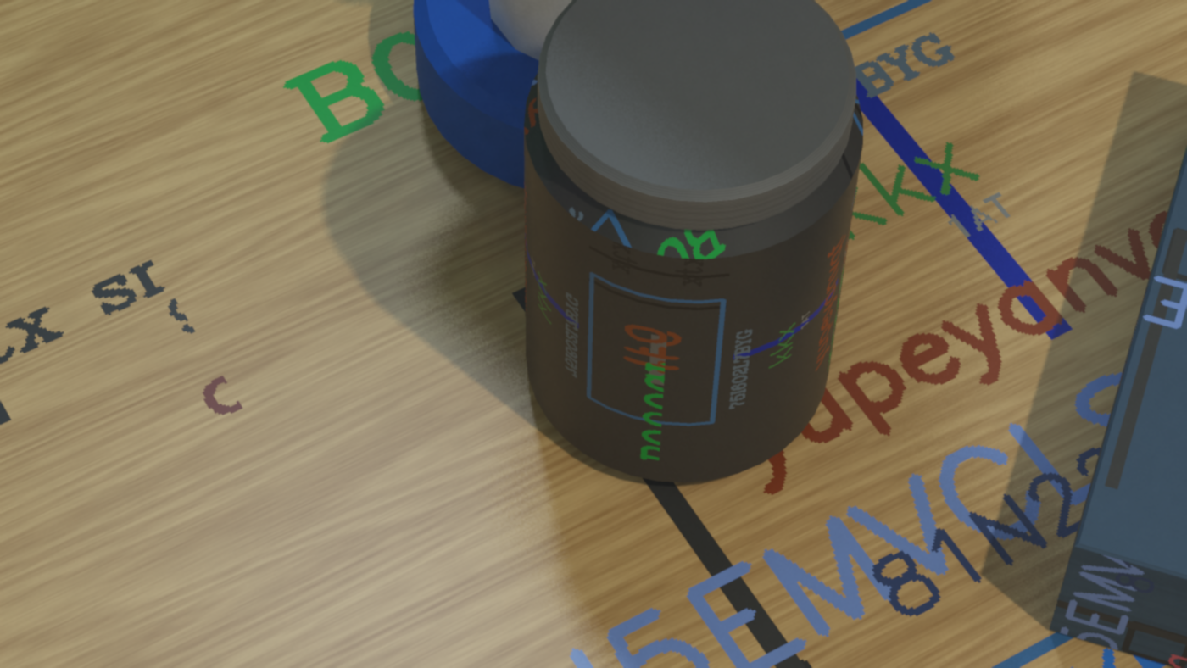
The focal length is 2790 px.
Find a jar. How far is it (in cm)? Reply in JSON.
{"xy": [687, 227], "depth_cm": 66.6}
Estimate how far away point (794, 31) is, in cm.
68.6
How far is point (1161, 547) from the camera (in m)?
0.699
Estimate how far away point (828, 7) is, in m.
0.860
